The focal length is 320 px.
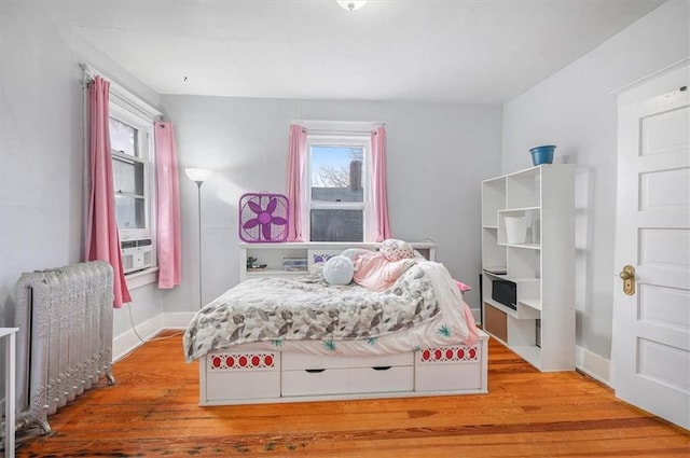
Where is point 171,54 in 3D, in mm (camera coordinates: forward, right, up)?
(2605, -1394, 1407)

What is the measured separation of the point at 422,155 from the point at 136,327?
340cm

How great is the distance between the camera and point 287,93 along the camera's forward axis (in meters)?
3.36

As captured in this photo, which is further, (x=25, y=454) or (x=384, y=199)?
(x=384, y=199)

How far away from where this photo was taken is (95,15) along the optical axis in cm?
212

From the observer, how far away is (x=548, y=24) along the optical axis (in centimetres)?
218

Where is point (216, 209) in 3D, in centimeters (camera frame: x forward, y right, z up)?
(352, -140, 21)

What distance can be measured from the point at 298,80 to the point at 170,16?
1.16 m

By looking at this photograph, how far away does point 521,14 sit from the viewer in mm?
2078

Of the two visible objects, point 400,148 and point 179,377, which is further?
point 400,148

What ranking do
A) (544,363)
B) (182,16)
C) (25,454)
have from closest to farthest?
(25,454) → (182,16) → (544,363)

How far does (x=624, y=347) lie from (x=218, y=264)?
351 centimetres

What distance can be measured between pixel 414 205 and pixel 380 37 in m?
1.82

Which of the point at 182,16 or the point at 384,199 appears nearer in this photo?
the point at 182,16

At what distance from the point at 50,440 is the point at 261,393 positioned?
1090mm

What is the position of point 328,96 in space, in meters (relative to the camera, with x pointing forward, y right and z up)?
(3.44, -0.18, 1.41)

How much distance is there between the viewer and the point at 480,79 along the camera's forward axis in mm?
3045

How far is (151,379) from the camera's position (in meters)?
2.38

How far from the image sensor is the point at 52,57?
211 cm

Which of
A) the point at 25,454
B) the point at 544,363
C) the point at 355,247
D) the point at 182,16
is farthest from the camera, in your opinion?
the point at 355,247

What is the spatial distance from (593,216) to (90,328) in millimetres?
3662

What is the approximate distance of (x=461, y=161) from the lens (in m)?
3.71

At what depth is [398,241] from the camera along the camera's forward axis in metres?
2.88
